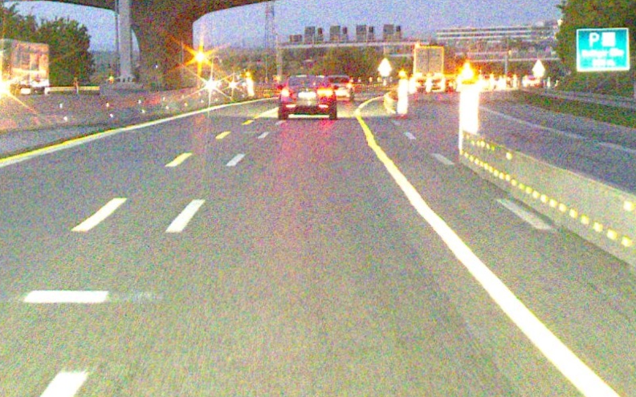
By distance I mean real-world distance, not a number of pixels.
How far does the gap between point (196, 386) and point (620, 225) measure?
9.95 meters

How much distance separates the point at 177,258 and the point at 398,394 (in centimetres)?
938

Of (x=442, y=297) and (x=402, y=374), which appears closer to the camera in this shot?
(x=402, y=374)

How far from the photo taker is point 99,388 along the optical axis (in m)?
13.2

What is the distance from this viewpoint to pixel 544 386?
13.3 metres

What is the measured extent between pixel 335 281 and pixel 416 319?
2.91m

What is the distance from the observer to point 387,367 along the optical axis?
46.4 feet

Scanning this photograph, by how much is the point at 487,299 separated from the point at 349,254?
4.42 meters

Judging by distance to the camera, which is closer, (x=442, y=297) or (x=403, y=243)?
(x=442, y=297)

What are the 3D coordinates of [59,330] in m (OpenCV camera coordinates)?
(-1.51, 0.76, 16.05)

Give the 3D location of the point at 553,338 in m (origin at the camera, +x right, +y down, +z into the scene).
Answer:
(1.34, 0.79, 15.65)

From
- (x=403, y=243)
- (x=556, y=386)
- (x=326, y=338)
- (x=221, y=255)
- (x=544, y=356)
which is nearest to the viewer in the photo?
(x=556, y=386)

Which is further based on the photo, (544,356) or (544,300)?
(544,300)

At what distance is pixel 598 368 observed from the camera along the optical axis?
14124 mm

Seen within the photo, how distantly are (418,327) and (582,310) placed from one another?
5.57 ft

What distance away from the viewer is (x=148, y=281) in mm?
19664

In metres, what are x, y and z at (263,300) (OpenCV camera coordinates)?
(-0.36, 0.67, 18.17)

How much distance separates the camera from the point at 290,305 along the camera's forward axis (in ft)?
58.5

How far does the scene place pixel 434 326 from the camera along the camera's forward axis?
16532mm

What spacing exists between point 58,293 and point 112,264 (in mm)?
2747

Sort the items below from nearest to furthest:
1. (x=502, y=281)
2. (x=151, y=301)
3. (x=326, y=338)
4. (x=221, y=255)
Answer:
(x=326, y=338) → (x=151, y=301) → (x=502, y=281) → (x=221, y=255)

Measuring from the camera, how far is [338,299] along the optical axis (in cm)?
1821

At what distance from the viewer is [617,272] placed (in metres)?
20.9
